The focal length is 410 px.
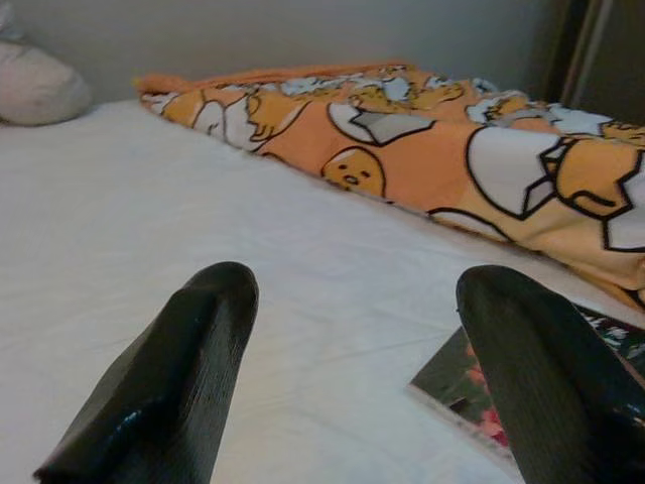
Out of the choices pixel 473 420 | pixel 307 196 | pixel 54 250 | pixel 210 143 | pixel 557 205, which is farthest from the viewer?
pixel 210 143

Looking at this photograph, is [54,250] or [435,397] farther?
[54,250]

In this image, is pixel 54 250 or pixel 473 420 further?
pixel 54 250

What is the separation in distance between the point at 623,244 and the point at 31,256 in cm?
58.7

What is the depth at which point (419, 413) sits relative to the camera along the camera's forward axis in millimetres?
273

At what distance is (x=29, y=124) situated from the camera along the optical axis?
2.848 feet

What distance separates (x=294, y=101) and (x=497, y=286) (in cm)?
63.4

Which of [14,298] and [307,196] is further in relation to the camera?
[307,196]

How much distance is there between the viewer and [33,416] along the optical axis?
0.286m

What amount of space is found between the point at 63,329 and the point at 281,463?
23.4 centimetres

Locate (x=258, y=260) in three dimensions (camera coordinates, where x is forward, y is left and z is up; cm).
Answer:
(43.5, 7.1, -1.7)

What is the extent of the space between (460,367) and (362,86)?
2.413 ft

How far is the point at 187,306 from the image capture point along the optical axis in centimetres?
7.6

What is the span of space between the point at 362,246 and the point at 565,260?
195 millimetres

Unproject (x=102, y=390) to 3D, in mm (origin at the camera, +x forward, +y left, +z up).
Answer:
(62, 33, -22)

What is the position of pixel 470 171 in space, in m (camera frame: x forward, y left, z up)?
(0.444, -0.154, 0.077)

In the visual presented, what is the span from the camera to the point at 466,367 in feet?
0.958

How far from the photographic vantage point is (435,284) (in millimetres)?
386

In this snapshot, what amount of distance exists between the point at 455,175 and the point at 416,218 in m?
0.068

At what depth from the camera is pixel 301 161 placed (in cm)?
62.2

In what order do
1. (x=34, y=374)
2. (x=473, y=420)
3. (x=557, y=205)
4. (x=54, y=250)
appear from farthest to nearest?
(x=54, y=250) → (x=557, y=205) → (x=34, y=374) → (x=473, y=420)

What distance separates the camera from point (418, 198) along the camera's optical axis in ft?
1.600

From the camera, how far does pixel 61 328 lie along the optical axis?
35.9 centimetres
